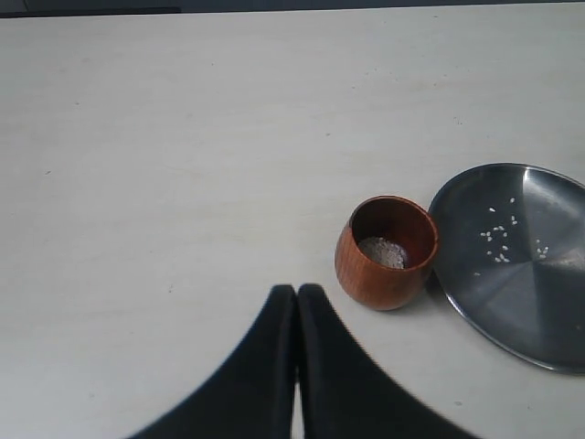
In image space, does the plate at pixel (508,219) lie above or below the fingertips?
Above
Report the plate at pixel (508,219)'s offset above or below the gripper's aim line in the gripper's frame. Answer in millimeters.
Down by 102 mm
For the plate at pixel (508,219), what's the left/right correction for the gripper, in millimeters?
Right by 211 mm
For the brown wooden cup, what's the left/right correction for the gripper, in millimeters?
Right by 66 mm
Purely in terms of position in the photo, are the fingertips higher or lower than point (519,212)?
Lower
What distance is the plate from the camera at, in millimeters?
443 mm
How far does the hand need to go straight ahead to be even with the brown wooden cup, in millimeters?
194 mm
